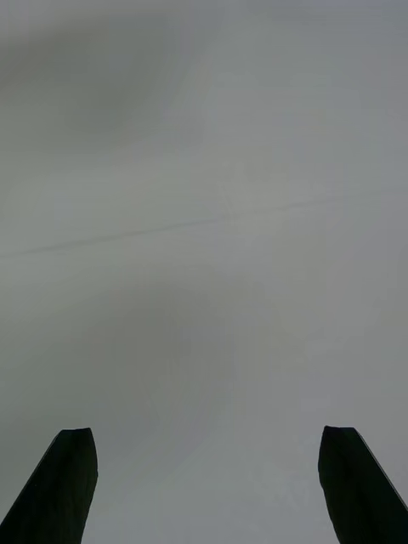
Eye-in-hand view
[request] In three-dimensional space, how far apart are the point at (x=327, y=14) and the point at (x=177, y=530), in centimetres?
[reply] 65.2 centimetres.
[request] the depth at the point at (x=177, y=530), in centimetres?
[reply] 29.8 centimetres.
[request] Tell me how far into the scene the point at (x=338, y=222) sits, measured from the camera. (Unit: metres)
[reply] 0.371 metres.
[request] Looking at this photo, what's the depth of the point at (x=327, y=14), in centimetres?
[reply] 46.6 centimetres.
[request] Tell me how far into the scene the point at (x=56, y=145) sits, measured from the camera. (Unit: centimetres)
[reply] 44.5 centimetres.
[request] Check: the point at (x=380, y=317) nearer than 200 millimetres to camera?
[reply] No.
